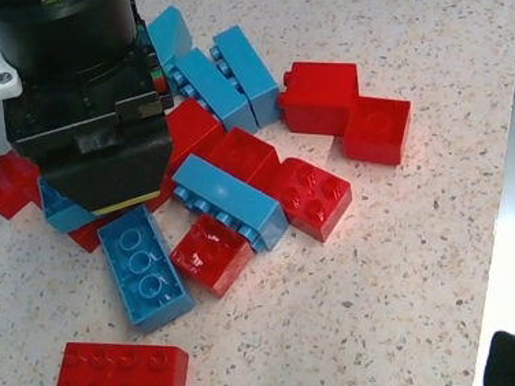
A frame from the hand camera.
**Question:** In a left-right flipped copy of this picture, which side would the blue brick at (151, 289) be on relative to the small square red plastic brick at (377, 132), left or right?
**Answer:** right

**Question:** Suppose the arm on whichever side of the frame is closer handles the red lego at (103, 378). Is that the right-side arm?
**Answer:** no

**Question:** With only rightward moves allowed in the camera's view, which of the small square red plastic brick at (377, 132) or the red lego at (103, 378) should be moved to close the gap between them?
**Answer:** the red lego

